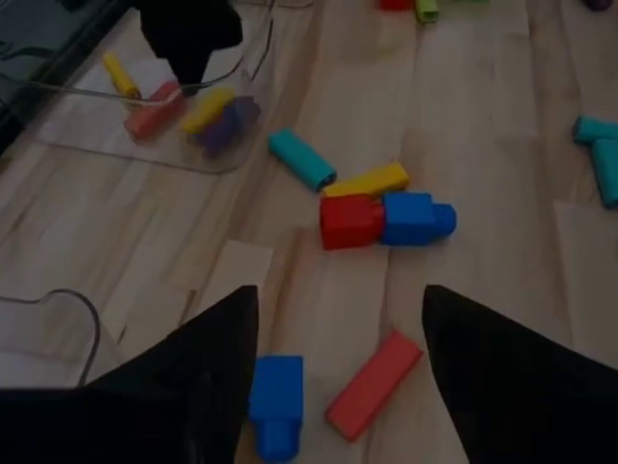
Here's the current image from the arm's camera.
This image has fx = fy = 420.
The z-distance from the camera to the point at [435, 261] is 34.0 centimetres.
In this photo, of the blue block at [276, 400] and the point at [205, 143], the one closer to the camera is the blue block at [276, 400].
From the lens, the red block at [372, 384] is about 27.1 centimetres away.
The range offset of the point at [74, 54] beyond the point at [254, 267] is 14.8 centimetres.
